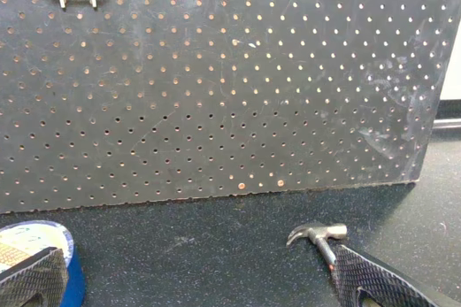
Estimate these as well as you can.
Query: If someone named the wrong side of the tape roll at pixel column 11, row 243 for the small hammer at pixel column 318, row 231 from the camera's view, which side would a correction say: left or right?
Result: Right
Query: Which horizontal direction in the camera image points from the small hammer at pixel column 318, row 231 toward the tape roll at pixel column 11, row 243: left or right?
Result: Left
Query: Would a small pan to the left move the pegboard at pixel column 137, row 101 closer to the edge of the picture?
Result: No
